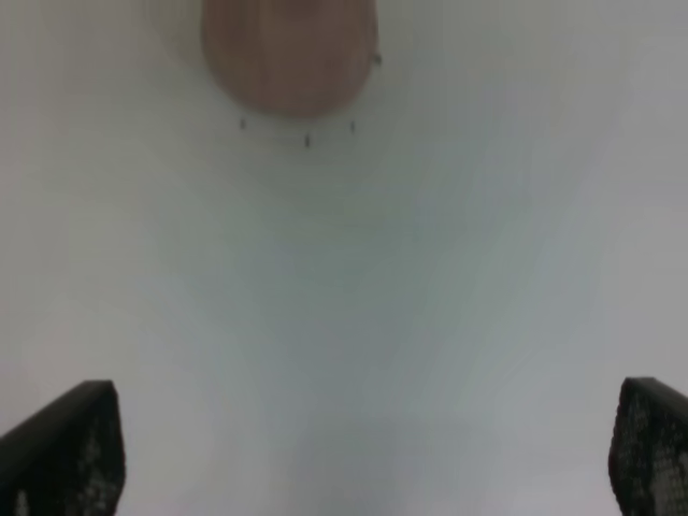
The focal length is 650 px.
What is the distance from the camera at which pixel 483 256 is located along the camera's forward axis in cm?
28.5

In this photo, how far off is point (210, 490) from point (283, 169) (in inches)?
5.78

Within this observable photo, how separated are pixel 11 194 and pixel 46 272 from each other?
1.44 inches

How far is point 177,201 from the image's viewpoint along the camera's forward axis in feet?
0.930

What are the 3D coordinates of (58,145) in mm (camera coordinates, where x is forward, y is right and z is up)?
(281, -122, 48)

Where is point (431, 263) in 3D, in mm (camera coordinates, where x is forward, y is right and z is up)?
(285, 37, -2)

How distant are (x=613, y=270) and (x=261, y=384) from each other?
161 millimetres

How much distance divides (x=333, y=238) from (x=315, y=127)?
48 millimetres

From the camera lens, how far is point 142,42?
0.278m

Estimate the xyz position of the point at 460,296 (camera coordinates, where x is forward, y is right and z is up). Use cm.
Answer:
(28.6, 5.0, -1.6)

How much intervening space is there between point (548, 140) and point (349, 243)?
96mm

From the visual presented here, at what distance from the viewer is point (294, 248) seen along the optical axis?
0.285 metres

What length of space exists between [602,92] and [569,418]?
0.464 feet

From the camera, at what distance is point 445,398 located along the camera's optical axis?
0.290m

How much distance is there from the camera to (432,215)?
284 millimetres

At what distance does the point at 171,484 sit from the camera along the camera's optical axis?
29.5 cm

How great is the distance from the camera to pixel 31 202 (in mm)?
283

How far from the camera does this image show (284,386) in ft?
0.953
